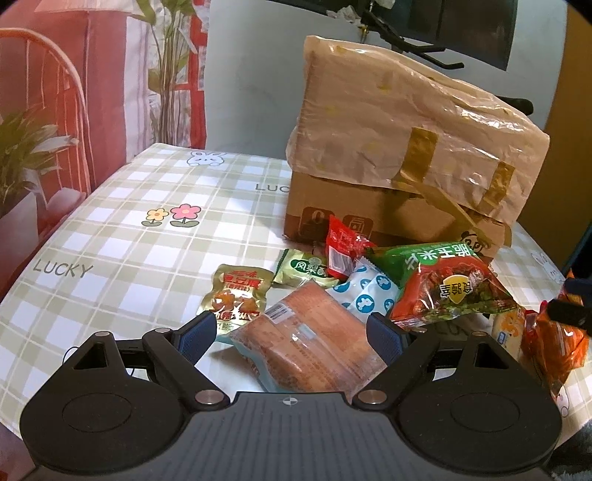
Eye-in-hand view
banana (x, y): Banana not visible.
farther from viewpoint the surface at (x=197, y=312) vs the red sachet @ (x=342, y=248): The red sachet @ (x=342, y=248).
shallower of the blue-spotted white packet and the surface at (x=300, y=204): The blue-spotted white packet.
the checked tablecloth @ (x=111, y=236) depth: 28 cm.
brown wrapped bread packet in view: True.
